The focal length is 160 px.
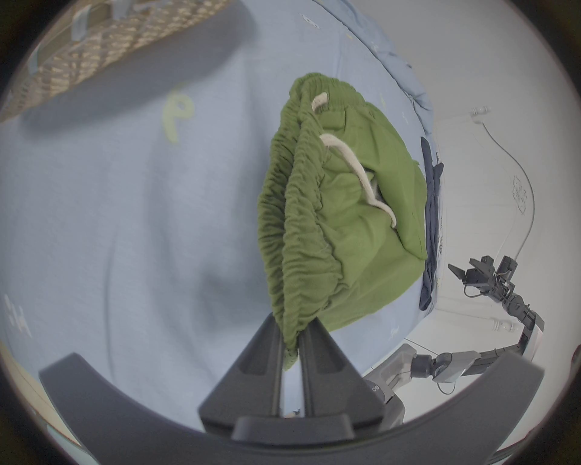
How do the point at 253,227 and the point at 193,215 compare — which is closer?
the point at 193,215

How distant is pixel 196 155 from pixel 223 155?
0.062 feet

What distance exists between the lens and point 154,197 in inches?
2.96

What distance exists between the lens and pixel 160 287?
0.252 ft

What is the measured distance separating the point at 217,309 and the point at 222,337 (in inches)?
0.94

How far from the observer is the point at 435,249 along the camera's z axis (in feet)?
1.55

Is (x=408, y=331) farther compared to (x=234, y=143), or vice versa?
(x=408, y=331)

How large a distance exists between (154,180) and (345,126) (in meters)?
0.15

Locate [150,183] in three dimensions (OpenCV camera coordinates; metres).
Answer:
(-0.087, -0.030, 0.073)

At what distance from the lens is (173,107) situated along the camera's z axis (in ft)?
0.24

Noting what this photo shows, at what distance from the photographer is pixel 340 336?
17.4 cm

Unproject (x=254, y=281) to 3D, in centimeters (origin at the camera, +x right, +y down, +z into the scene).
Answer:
(-2.8, 3.7, 11.4)

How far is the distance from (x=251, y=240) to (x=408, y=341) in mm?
680

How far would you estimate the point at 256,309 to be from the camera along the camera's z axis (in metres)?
0.11

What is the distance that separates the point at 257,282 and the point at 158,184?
0.318 feet

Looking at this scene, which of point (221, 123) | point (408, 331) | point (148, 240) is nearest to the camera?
point (148, 240)

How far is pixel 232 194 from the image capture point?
0.341ft

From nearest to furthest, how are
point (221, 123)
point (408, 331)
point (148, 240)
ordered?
1. point (148, 240)
2. point (221, 123)
3. point (408, 331)

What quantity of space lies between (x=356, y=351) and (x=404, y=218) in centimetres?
21.4

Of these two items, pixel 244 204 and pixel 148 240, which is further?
pixel 244 204

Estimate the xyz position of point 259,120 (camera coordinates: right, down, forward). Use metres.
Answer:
(-0.026, -0.093, 0.111)

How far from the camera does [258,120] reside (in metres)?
0.11

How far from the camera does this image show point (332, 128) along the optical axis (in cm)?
11.5
